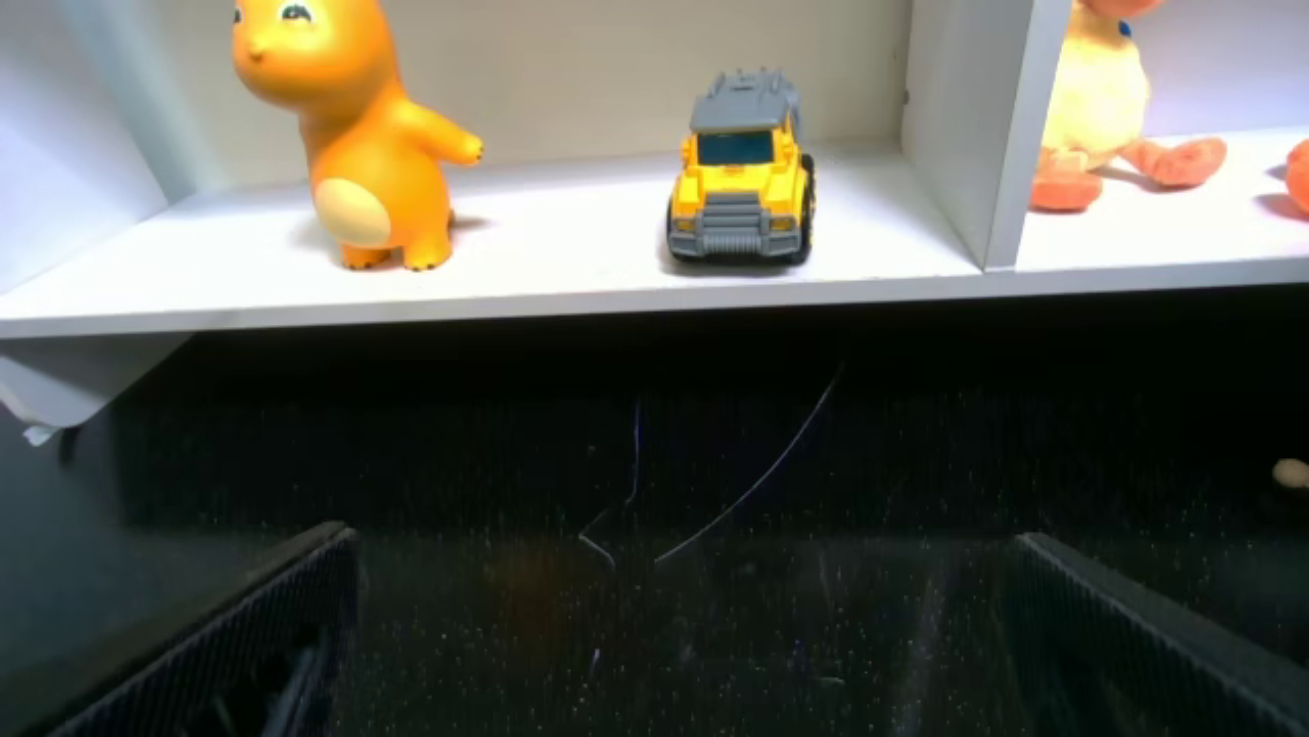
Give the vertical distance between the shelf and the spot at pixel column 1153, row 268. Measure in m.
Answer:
0.000 m.
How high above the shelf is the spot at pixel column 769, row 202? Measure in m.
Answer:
0.034 m.
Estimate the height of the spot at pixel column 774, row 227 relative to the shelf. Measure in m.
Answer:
0.023 m.
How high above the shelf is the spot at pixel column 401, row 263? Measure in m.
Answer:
0.000 m.
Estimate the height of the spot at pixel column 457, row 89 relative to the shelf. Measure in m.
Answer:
0.054 m.
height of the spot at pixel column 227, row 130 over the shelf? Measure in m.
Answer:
0.042 m.
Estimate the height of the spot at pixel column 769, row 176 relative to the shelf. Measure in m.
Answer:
0.040 m.
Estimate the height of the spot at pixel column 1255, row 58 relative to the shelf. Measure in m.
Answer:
0.033 m.
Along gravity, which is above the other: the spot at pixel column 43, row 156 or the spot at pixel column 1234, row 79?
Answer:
The spot at pixel column 43, row 156.
